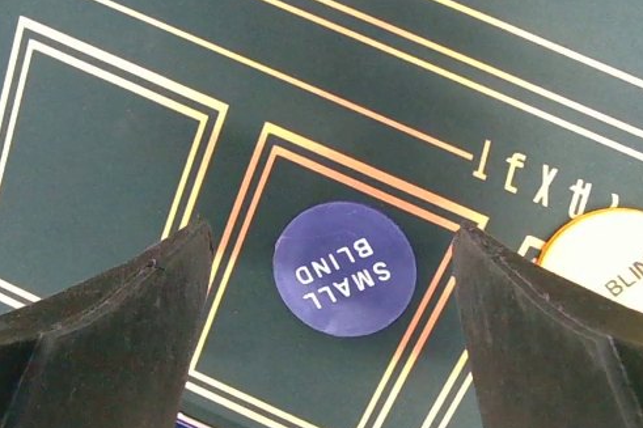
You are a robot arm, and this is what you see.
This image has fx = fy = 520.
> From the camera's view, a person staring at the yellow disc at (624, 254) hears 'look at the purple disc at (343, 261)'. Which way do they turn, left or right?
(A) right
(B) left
B
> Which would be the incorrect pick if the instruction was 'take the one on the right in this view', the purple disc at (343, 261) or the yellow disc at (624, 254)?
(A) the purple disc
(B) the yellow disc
A
